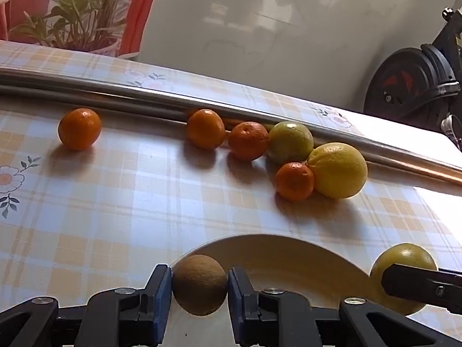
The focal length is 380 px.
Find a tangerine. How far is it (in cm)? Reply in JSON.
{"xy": [80, 127], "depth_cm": 30.0}
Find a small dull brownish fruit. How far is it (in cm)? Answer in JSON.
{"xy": [199, 279], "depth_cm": 13.1}
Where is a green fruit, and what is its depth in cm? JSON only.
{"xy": [289, 139], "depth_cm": 35.9}
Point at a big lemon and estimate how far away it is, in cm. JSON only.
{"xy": [339, 168], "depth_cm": 33.3}
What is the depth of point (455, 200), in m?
0.447
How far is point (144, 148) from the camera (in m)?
0.344
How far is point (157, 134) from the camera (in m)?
0.367
